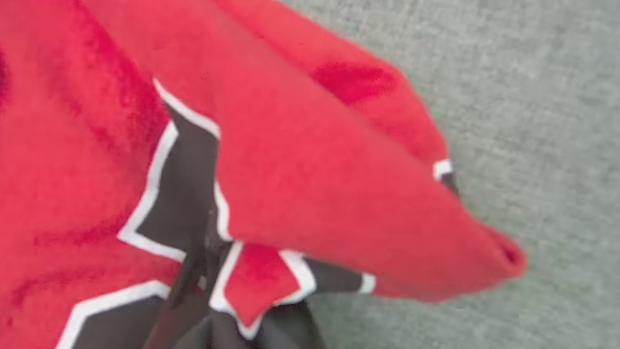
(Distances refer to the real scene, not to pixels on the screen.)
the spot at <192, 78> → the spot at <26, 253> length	49 mm
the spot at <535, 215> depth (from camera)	92 mm
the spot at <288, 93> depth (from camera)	78 mm
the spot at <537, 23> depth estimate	96 mm
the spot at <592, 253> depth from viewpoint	90 mm
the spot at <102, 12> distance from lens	88 mm
